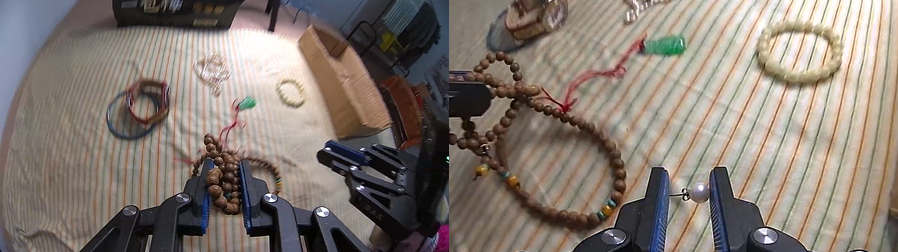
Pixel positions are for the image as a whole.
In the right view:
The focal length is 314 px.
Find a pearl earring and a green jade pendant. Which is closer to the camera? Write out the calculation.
Pearl earring: at (699, 193), depth ≈ 12.9 cm
Green jade pendant: at (666, 46), depth ≈ 21.8 cm
Depths: 12.9 < 21.8
Closer: pearl earring
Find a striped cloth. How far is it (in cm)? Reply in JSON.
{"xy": [746, 144], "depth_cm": 17.3}
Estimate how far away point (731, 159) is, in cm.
16.9
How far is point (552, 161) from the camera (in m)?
0.181
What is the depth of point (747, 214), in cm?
8.9
